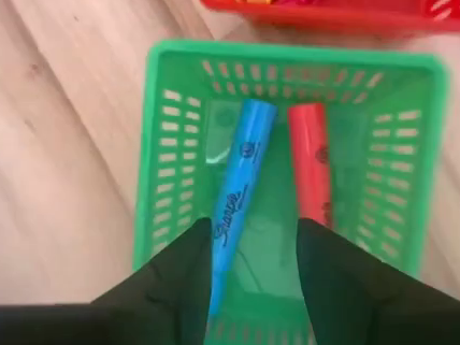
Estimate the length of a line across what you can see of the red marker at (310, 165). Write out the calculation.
Real span: about 1.6 cm
Edges: (295, 167), (328, 164)
Apparent span = sqrt((328 - 295)^2 + (167 - 164)^2) = 33 px
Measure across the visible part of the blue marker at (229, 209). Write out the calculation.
Real span: about 1.6 cm
Edges: (215, 205), (245, 214)
Apparent span = sqrt((245 - 215)^2 + (214 - 205)^2) = 31 px
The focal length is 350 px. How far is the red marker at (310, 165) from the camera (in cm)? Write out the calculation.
Depth = focal length * real span / apparent span = 350 * 1.6 / 33 = 17.0 cm
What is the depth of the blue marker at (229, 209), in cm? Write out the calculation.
Depth = focal length * real span / apparent span = 350 * 1.6 / 31 = 18.1 cm
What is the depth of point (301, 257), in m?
0.10
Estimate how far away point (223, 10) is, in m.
0.14
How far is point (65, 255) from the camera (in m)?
0.22
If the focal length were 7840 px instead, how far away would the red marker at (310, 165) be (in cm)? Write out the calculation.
Depth = focal length * real span / apparent span = 7840 * 1.6 / 33 = 380.1 cm
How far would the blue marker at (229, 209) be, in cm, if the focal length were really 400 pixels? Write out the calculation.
Depth = focal length * real span / apparent span = 400 * 1.6 / 31 = 20.6 cm
